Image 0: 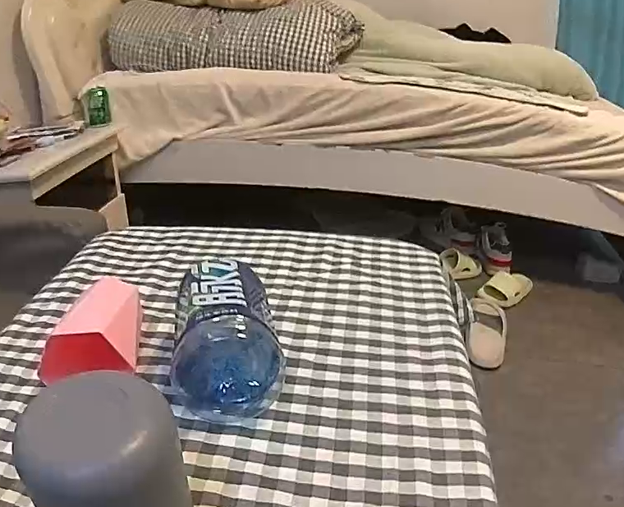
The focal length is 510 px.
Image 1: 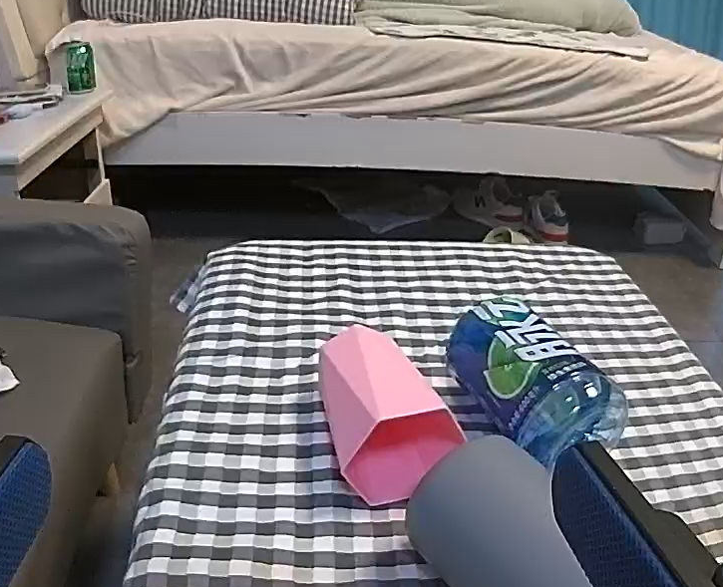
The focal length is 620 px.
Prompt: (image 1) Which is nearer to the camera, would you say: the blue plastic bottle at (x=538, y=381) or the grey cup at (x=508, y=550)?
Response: The grey cup.

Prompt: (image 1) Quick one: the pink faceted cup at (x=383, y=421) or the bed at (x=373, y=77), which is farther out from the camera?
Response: The bed.

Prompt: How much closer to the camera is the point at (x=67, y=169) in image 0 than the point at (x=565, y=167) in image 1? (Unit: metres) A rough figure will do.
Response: 0.3 m.

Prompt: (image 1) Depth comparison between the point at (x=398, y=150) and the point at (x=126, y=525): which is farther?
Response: The point at (x=398, y=150).

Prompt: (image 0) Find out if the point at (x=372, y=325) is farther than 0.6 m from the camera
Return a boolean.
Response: False

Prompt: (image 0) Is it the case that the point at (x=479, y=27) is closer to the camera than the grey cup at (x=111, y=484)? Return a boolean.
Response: False

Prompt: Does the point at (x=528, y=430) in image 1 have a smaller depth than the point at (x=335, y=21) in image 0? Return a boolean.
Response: True

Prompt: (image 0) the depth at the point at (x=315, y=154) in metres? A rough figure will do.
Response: 1.5 m.

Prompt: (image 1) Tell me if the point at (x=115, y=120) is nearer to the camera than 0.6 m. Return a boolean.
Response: False

